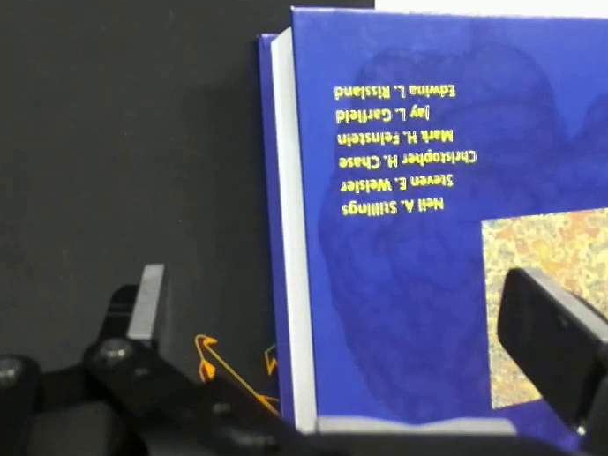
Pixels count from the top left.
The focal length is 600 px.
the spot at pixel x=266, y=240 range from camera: 24.7 centimetres
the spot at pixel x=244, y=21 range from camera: 24.0 centimetres
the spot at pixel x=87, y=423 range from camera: 10.4 centimetres
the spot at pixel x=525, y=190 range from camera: 25.4 centimetres
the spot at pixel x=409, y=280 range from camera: 23.2 centimetres
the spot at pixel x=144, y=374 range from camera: 10.3 centimetres
